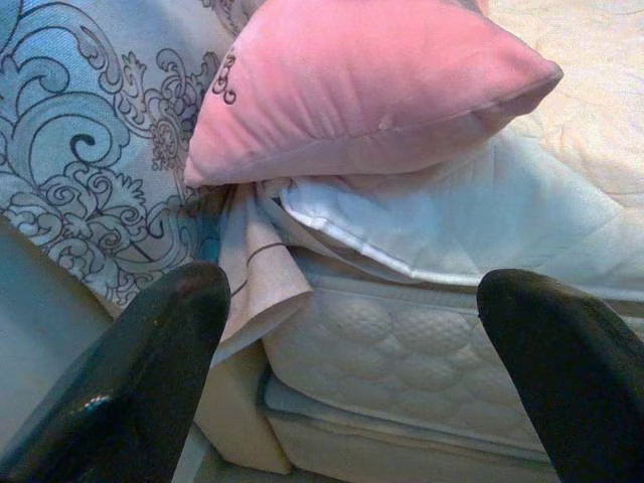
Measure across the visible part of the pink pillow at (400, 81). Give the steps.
True size: about 24.9 cm
Opposite edges: (208, 94), (560, 71)
Apparent size = sqrt((560 - 208)^2 + (94 - 71)^2) = 353 px
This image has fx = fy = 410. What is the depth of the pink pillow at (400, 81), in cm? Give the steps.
Depth = focal length * true size / apparent size = 410 * 24.9 / 353 = 28.9 cm
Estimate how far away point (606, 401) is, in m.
0.063
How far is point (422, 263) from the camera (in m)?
0.354
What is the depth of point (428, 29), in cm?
26.9
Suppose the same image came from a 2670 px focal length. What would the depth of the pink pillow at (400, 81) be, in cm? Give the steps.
Depth = focal length * true size / apparent size = 2670 * 24.9 / 353 = 188.3 cm
